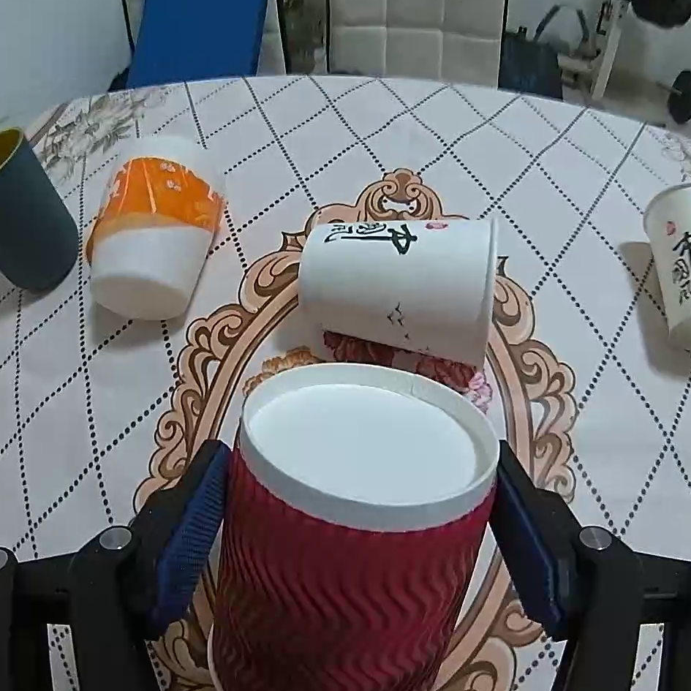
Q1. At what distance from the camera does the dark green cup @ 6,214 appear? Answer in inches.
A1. ~8.3 in

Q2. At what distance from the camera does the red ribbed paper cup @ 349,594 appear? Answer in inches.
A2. ~3.2 in

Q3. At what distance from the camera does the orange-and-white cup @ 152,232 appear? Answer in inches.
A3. ~8.4 in

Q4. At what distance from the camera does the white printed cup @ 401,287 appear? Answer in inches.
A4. ~7.6 in

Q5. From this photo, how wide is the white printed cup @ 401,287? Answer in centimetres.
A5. ~5.8 cm

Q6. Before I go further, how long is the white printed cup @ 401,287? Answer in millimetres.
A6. ~89 mm

